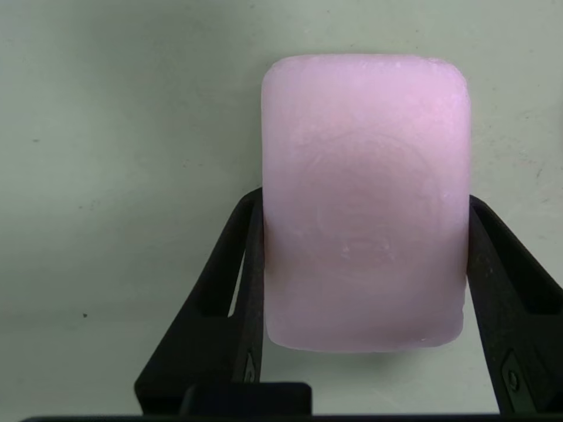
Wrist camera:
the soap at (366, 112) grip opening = 0.062 m
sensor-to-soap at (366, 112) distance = 0.109 m
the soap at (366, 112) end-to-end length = 0.090 m
